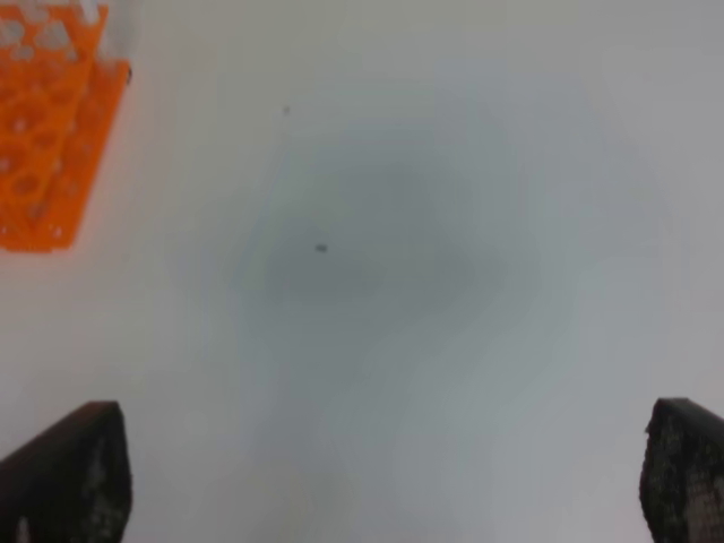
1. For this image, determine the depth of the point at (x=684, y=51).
21.2 in
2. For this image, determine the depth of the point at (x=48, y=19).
18.2 in
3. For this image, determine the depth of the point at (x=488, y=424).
15.1 in
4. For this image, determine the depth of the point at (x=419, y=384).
15.5 in
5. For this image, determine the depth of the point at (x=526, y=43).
21.3 in
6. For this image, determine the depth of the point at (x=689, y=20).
21.9 in
